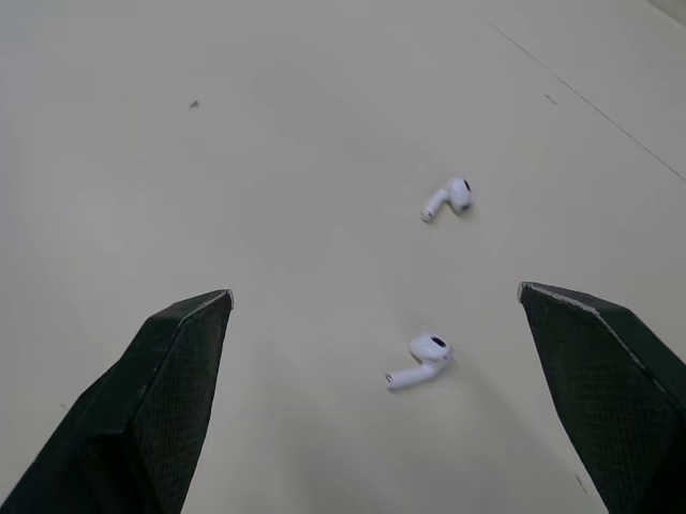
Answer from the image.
### What's the distance to pixel [600, 439] from the camera position in millimetres? Format: JSON
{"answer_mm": 71}

### What's the distance to pixel [545, 319] from the camera position in millimetres? Format: JSON
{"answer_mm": 92}

### What's the distance to pixel [613, 401] from the camera position in millimetres? Format: JSON
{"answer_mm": 68}

### What's the distance to pixel [403, 364] from the camera position in millimetres? Format: JSON
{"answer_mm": 173}

### What's the distance to pixel [535, 335] from the camera position in millimetres? Format: JSON
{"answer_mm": 98}

### What's the distance to pixel [539, 298] from the camera position in millimetres? Format: JSON
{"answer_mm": 93}

